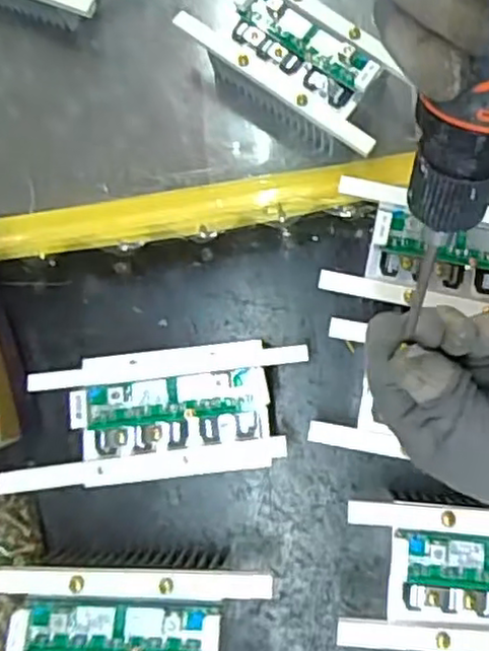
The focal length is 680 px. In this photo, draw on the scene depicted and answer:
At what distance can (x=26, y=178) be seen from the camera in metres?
0.547

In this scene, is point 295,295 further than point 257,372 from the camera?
Yes

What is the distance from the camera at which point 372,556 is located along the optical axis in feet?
1.663

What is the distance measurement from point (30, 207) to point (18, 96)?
91mm

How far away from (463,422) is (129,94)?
383 mm

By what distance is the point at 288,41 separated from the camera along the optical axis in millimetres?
486

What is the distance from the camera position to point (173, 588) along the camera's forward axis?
46.6 cm

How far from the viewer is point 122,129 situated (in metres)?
0.545

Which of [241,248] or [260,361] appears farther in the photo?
[241,248]

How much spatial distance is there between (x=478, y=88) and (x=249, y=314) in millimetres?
344

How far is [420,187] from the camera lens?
23.7 cm

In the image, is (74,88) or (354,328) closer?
(354,328)

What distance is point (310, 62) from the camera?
48.5cm

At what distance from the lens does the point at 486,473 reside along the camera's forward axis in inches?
12.65

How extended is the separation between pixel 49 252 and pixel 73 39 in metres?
0.181

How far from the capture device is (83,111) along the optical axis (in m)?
0.547

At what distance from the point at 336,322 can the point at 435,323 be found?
0.482ft

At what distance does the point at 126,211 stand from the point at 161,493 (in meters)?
0.208

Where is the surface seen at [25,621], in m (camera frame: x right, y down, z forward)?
(-0.127, 0.171, 0.474)

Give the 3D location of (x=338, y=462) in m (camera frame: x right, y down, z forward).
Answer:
(0.071, 0.095, 0.513)

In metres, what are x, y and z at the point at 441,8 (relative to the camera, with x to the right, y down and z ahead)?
(0.053, -0.085, 0.165)
